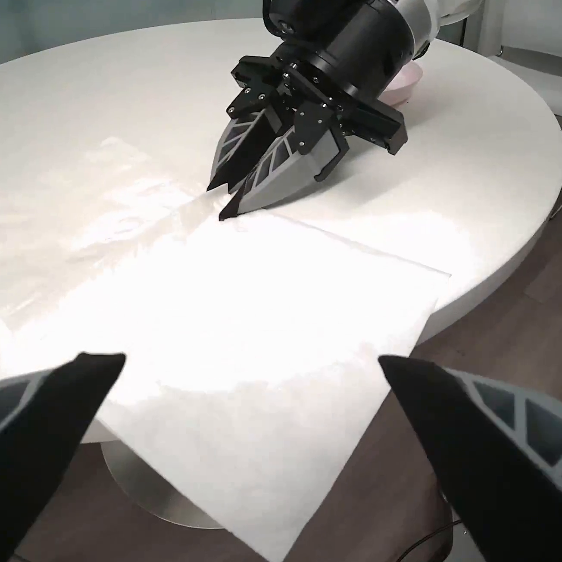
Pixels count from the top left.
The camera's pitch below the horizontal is 43°.
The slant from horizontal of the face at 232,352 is 0°.
